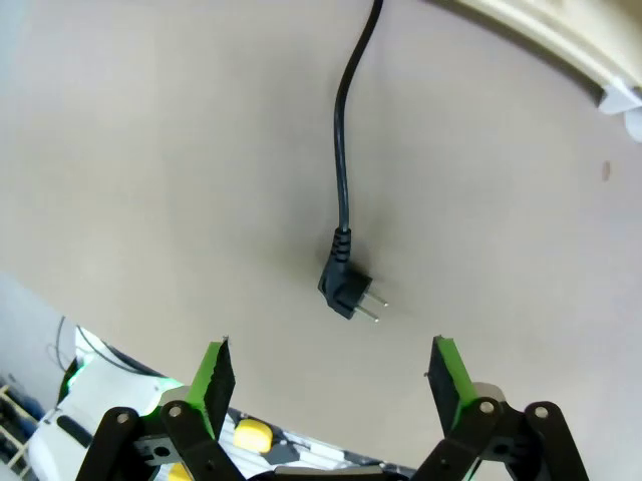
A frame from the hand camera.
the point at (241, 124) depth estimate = 0.26 m
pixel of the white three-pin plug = not in view
